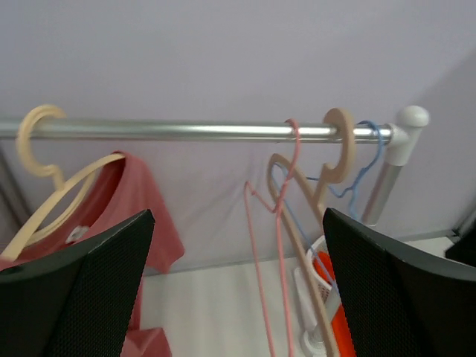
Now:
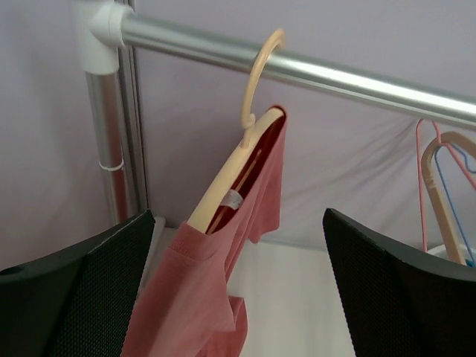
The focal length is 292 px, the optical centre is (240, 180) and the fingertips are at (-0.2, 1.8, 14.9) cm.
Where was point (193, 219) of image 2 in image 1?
[6, 253]
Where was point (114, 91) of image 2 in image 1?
out of view
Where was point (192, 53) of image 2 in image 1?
out of view
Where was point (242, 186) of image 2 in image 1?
[83, 219]
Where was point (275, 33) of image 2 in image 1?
[36, 109]
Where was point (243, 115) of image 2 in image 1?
[29, 168]
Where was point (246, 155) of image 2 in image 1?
[63, 194]
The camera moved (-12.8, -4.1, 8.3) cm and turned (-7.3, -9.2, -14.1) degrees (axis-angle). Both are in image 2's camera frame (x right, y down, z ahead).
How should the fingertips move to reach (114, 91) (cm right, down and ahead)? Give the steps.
Match in image 1: out of view, so can't triangulate
Estimated depth ≈ 21.9 cm
Right of the camera ≈ -9.6 cm
Down from the camera ≈ -6.8 cm
Offset = (right, down, depth) - fingertips = (-9.6, -6.8, 21.9) - (-0.2, 1.8, 14.9) = (-9.4, -8.6, 7.0) cm
Would closing now pinch that exact spot? no
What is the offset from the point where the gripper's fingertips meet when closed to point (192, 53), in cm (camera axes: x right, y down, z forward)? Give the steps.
Match in image 1: out of view, so can't triangulate
Estimated depth ≈ 17.9 cm
Right of the camera = (x - centre x) * depth / focal length = (192 - 240) * 17.9 / 292 = -2.9 cm
Down from the camera = (y - centre y) * depth / focal length = (53 - 180) * 17.9 / 292 = -7.8 cm
Offset = (right, down, depth) - fingertips = (-2.9, -7.8, 17.9) - (-0.2, 1.8, 14.9) = (-2.7, -9.6, 3.0) cm
Would closing now pinch that exact spot? no
